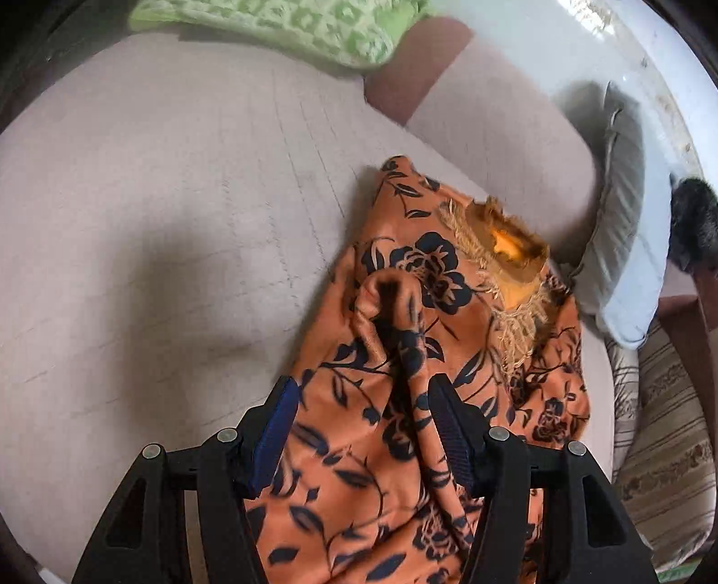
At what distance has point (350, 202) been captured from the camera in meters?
0.318

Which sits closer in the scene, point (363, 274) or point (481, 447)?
point (481, 447)

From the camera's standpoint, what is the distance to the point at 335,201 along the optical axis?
1.011 ft

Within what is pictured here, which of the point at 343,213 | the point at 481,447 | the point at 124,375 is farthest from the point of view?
the point at 343,213

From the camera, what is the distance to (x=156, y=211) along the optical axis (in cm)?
21.0

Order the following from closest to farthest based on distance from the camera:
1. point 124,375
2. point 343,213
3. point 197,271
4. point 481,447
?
1. point 481,447
2. point 124,375
3. point 197,271
4. point 343,213

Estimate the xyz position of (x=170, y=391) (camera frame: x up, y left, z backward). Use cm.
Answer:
(-7.6, 14.6, -17.0)

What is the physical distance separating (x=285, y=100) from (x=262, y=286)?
1.005 feet

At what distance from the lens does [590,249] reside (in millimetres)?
447

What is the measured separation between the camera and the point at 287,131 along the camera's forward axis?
0.319m

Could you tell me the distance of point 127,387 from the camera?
15.3 cm

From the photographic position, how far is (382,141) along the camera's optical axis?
39.6cm

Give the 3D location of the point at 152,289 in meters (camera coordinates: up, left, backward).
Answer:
(0.004, 0.174, -0.189)

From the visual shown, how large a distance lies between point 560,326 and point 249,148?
0.498 metres

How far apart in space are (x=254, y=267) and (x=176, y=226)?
3.50 inches

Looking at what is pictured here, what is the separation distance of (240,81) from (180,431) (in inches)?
18.41

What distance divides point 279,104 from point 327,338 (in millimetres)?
347

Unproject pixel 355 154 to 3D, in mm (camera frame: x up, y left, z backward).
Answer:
(191, 5, -356)

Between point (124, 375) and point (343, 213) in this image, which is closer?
point (124, 375)

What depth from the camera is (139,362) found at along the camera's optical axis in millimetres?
165

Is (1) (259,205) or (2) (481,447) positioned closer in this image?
(2) (481,447)

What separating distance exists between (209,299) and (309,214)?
13.6cm

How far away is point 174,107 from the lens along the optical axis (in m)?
0.254
